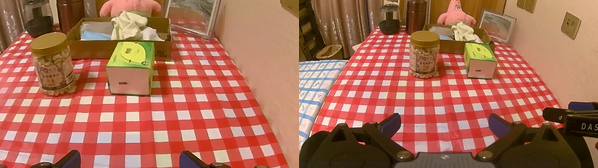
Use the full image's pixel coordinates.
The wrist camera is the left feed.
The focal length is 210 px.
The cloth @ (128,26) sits fifty-seven centimetres from the camera.
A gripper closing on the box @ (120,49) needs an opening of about ten centimetres.
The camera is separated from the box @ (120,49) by forty-eight centimetres.
